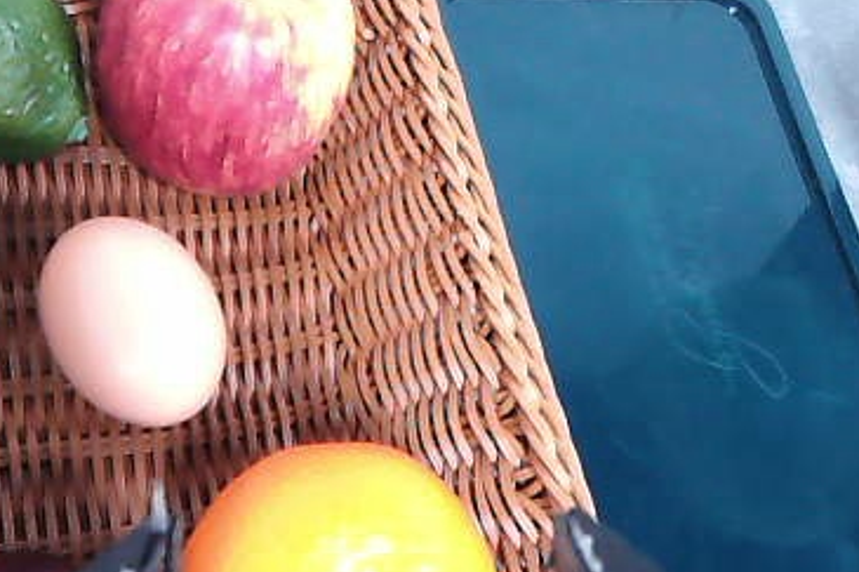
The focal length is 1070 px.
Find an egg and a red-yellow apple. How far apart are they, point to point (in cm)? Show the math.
Egg: pixel (128, 307), depth ≈ 26.5 cm
Red-yellow apple: pixel (229, 24), depth ≈ 27.0 cm
Offset in the image plane ≈ 7.5 cm
Depth offset = 27.0 - 26.5 = 0.5 cm
Total distance = √(offset in the image plane² + depth offset²) = √(7.5² + 0.5²) = 7.5 cm
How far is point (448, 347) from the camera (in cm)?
29.5
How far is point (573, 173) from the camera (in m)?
0.391
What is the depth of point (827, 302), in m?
0.406
